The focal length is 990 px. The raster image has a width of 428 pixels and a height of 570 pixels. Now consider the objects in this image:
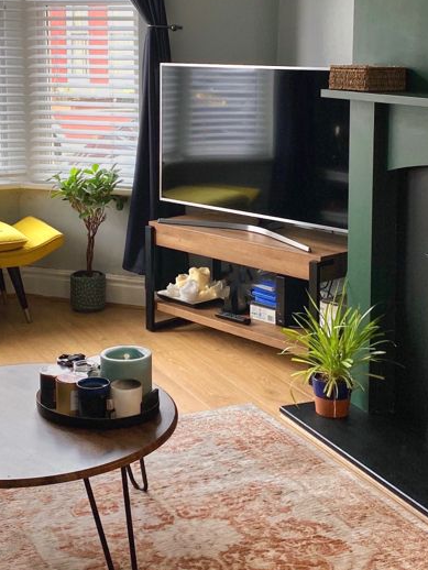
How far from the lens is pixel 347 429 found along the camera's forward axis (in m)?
3.36

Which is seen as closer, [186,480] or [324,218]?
[186,480]

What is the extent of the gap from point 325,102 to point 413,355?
40.9 inches

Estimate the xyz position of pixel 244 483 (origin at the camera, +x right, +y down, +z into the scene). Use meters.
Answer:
(0.09, 0.59, 3.03)

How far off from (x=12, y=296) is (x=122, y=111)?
3.63ft

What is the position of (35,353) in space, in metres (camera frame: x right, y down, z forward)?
(-0.76, 0.29, 4.20)

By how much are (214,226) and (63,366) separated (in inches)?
71.9

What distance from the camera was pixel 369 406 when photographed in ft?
11.5

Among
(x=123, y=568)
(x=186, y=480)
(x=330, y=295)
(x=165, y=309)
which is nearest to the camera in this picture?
(x=123, y=568)

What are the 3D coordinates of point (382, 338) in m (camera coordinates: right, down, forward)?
(0.58, 0.18, 3.45)

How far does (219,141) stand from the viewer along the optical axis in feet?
13.8

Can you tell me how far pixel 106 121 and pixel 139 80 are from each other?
270mm

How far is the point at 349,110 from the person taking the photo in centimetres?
367

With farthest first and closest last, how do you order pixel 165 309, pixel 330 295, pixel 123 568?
pixel 165 309, pixel 330 295, pixel 123 568

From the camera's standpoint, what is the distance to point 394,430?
3.35m

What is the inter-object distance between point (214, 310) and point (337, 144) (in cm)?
99

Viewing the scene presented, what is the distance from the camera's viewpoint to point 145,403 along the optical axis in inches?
97.6

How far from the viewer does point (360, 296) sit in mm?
3469

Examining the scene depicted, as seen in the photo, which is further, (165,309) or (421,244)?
(165,309)

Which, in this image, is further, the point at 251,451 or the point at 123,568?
the point at 251,451

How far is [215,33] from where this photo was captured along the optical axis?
4686mm

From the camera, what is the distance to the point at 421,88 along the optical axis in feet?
10.4

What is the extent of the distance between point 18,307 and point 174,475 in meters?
2.08
